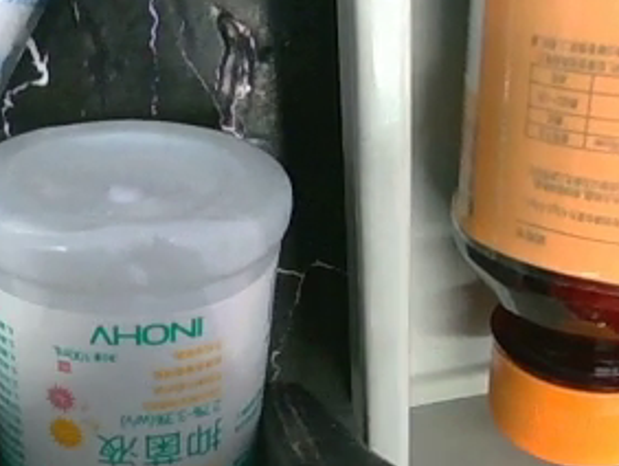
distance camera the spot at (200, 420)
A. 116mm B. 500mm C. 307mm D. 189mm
A
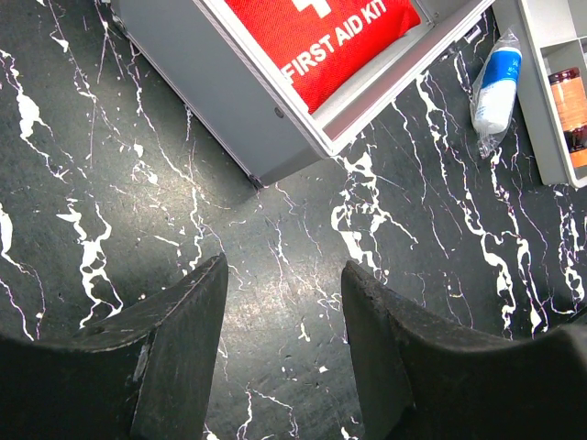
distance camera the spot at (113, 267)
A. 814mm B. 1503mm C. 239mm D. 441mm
C
